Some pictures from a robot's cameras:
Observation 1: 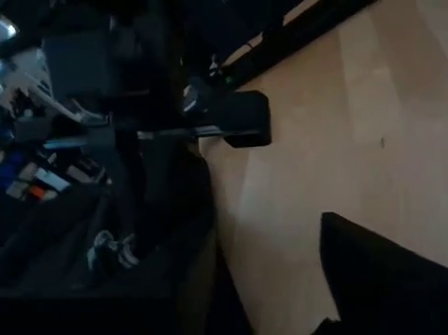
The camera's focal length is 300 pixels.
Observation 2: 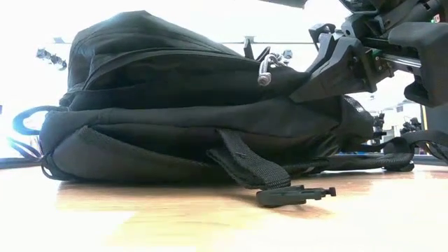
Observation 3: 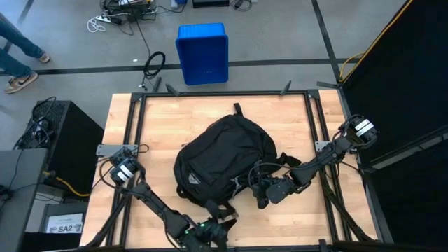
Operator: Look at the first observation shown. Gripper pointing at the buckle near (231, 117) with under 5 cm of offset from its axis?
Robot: yes
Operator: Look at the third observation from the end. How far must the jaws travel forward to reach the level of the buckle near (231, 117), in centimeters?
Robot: 9.5
